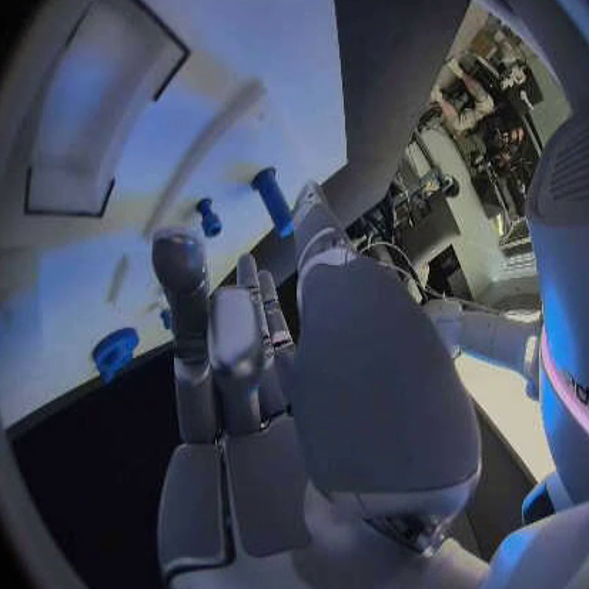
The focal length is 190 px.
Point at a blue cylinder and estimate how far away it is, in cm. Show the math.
Location: (264, 183)
Edges: (260, 171), (291, 232)
Size in pixels = √((291 - 260)² + (232 - 171)²) = 68 px
True size ≈ 4.6 cm
Depth = focal length × true size / size in pixels = 190 × 4.6 / 68 = 12.9 cm
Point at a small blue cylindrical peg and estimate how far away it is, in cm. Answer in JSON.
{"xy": [210, 221], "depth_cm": 11.0}
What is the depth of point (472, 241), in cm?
234.0
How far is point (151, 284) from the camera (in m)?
0.133
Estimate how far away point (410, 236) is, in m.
1.381
